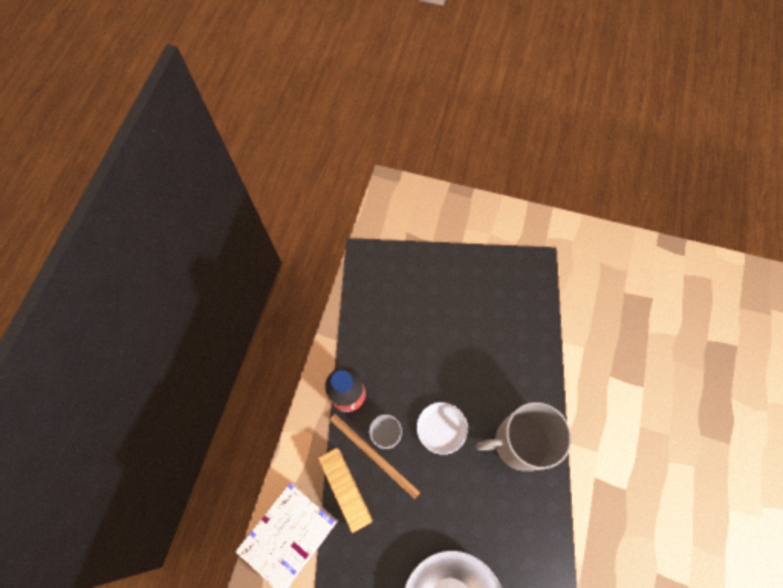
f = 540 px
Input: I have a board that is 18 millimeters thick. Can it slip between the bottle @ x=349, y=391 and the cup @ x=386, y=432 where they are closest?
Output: Yes
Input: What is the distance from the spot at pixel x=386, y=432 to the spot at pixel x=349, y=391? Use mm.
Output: 119 millimeters
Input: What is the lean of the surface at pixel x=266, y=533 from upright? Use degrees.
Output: 90°
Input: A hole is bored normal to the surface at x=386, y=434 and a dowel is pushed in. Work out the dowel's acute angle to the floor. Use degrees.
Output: 90°
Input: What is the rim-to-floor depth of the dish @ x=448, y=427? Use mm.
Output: 15 millimeters
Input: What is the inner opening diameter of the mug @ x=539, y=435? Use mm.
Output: 86 millimeters
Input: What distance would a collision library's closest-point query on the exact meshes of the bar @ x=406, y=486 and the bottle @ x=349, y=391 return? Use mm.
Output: 9 millimeters
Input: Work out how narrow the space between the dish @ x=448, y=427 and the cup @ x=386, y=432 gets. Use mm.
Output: 26 millimeters
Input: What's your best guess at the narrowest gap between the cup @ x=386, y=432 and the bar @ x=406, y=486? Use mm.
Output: 8 millimeters
